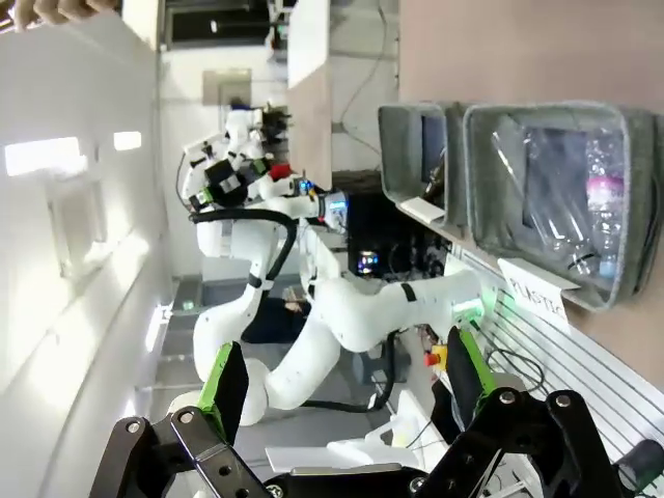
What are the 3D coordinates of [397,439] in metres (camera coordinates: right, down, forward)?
(0.223, 0.625, 1.182)

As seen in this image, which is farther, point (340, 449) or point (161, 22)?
point (161, 22)

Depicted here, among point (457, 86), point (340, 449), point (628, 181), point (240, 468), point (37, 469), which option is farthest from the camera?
point (37, 469)

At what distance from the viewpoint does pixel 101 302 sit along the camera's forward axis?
3050 mm

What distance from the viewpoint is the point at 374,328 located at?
0.87 metres

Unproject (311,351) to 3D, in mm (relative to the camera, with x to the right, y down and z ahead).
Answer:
(-45, 203, 798)

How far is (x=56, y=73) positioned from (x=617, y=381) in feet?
12.36

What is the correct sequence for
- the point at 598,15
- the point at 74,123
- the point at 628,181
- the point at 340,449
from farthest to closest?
1. the point at 74,123
2. the point at 340,449
3. the point at 598,15
4. the point at 628,181

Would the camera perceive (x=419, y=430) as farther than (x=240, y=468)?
Yes

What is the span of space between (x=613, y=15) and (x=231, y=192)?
26.70 inches

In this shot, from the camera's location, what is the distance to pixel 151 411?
10.946 ft

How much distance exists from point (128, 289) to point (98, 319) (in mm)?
892

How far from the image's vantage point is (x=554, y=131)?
0.46 metres

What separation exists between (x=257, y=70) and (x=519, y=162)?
18.425 feet

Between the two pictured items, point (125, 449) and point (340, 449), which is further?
point (340, 449)

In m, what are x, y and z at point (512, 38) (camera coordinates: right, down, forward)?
(0.299, -0.363, 0.509)

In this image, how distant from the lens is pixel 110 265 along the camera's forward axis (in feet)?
11.14

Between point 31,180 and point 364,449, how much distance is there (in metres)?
2.69

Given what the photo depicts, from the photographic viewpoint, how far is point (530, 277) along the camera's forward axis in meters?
0.45

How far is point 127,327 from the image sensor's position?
358.2 centimetres

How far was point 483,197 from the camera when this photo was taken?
1.833ft

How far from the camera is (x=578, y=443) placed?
0.249 ft

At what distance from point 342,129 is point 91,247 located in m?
2.58
